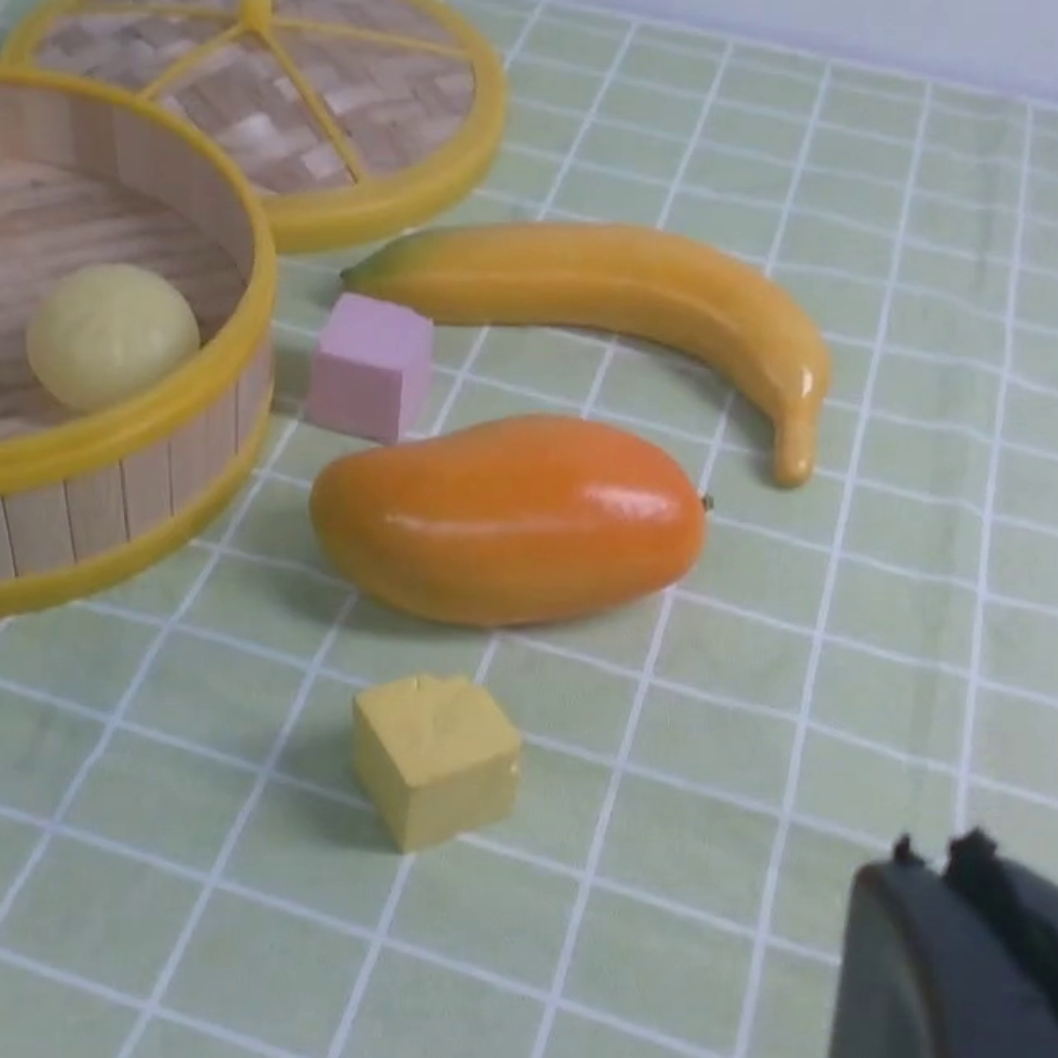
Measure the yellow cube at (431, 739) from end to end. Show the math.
True size ≈ 4.5 cm
Endpoints: (408, 678), (465, 830)
Apparent size = √((465 − 408)² + (830 − 678)²) = 162 px
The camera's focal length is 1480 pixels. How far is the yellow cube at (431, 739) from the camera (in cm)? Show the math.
Depth = focal length × true size / apparent size = 1480 × 4.5 / 162 = 41.1 cm
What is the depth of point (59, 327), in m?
0.472
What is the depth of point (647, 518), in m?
0.450
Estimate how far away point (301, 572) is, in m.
0.488
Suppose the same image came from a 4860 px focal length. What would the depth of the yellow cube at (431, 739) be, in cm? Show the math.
Depth = focal length × true size / apparent size = 4860 × 4.5 / 162 = 135.0 cm
